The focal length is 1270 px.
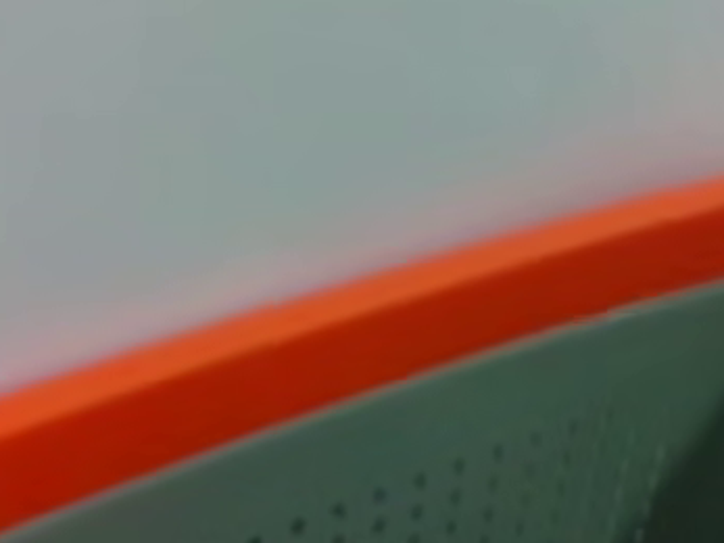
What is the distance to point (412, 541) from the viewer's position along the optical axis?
0.915ft

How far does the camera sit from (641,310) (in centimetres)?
27.3

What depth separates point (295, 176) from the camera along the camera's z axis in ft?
0.74

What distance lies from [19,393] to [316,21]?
7.9cm

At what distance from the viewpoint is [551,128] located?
252 mm

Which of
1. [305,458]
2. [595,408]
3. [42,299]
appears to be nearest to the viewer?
[42,299]

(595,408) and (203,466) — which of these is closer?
(203,466)

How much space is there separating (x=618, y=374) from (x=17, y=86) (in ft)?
0.49

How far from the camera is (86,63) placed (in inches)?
7.68

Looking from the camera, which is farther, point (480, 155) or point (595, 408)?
point (595, 408)

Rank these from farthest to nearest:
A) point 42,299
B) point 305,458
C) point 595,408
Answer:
1. point 595,408
2. point 305,458
3. point 42,299

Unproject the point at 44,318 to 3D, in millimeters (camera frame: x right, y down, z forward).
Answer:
(-53, 8, 214)

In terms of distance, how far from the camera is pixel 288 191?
22.6cm

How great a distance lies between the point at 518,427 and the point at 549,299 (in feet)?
0.11

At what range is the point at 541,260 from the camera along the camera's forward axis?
0.25m

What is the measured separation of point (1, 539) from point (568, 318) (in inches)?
4.73

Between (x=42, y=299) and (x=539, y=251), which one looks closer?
(x=42, y=299)

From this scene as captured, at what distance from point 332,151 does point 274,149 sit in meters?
0.01

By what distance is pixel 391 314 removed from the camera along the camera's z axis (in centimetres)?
23.9

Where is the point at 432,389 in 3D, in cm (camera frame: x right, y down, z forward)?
(1.4, 2.4, 25.4)

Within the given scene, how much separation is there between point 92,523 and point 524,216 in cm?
10.4

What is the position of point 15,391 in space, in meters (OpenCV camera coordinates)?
(-0.058, 0.020, 0.216)

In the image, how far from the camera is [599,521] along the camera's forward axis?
0.31 m
